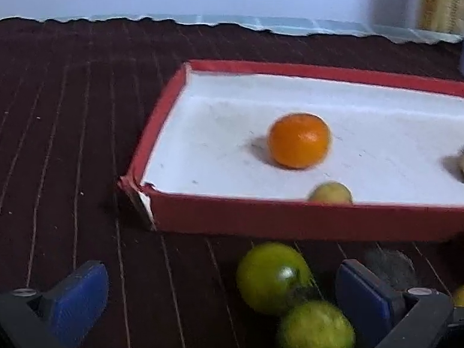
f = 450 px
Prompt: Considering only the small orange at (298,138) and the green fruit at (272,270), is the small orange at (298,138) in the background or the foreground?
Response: the background

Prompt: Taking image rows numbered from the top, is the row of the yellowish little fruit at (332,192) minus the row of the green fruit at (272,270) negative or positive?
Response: negative

